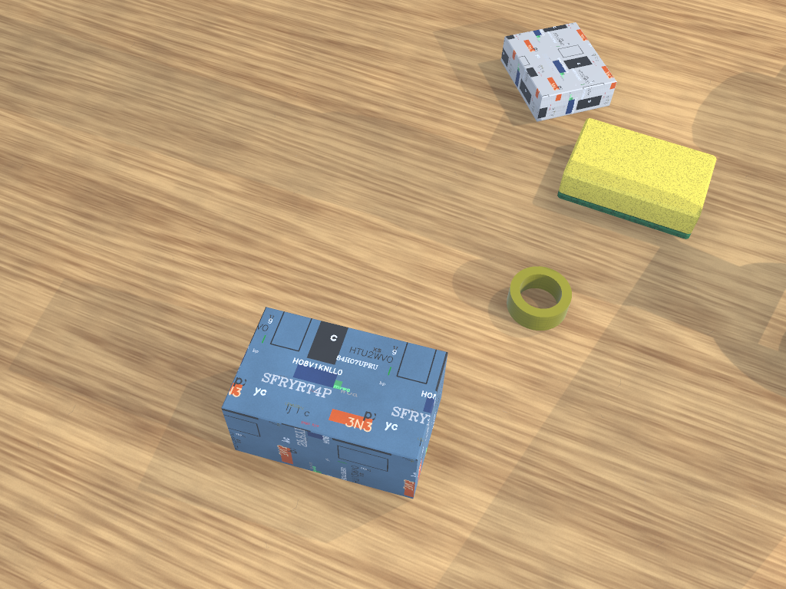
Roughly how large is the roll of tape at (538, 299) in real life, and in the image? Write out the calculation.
Real span ≈ 5.1 cm
Opposite edges: (531, 329), (546, 267)
Span in the image = sqrt((546 - 531)^2 + (329 - 267)^2) = 64 px
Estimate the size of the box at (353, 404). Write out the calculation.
Real span ≈ 13.0 cm
Opposite edges: (237, 372), (432, 426)
Span in the image = sqrt((432 - 237)^2 + (426 - 372)^2) = 202 px
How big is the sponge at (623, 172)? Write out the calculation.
Real span ≈ 11.3 cm
Opposite edges: (571, 155), (705, 199)
Span in the image = sqrt((705 - 571)^2 + (199 - 155)^2) = 141 px
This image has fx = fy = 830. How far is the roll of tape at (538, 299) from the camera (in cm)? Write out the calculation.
Depth = focal length * real span / span in the image = 830 * 5.1 / 64 = 66.1 cm
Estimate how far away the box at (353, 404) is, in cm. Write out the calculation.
Depth = focal length * real span / span in the image = 830 * 13.0 / 202 = 53.4 cm
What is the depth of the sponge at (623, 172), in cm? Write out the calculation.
Depth = focal length * real span / span in the image = 830 * 11.3 / 141 = 66.5 cm
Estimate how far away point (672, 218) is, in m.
0.68
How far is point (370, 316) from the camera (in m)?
0.64
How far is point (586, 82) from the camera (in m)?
0.75
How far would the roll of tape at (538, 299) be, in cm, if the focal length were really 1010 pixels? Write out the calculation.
Depth = focal length * real span / span in the image = 1010 * 5.1 / 64 = 80.5 cm
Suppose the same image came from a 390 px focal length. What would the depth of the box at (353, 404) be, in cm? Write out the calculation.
Depth = focal length * real span / span in the image = 390 * 13.0 / 202 = 25.1 cm
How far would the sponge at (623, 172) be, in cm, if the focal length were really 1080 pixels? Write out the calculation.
Depth = focal length * real span / span in the image = 1080 * 11.3 / 141 = 86.6 cm
